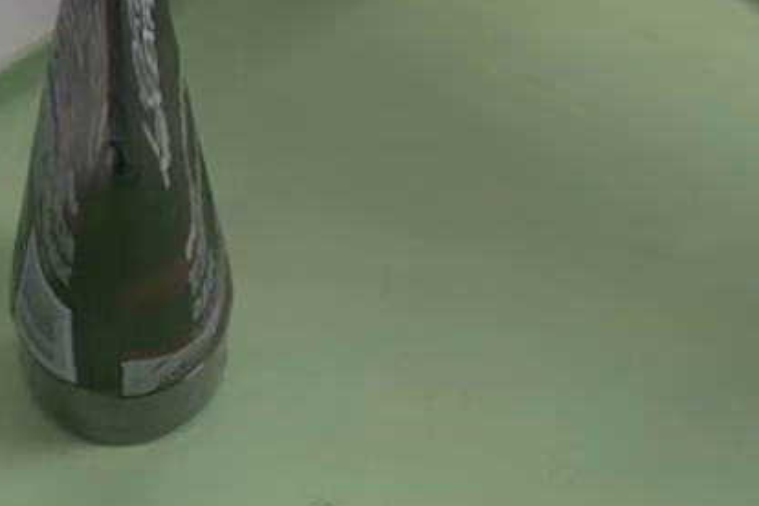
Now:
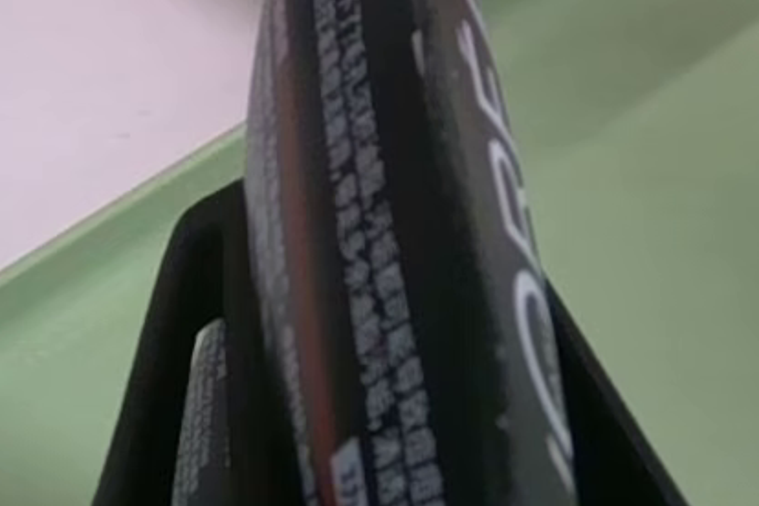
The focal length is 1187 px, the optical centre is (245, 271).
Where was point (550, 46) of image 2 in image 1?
out of view
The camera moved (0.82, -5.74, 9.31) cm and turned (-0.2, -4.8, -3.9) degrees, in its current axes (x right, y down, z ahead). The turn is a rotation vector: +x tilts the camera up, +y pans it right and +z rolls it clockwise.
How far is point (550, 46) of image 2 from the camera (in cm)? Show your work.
Same point in image 1: out of view, so can't triangulate
Depth by eye ≈ 27.3 cm
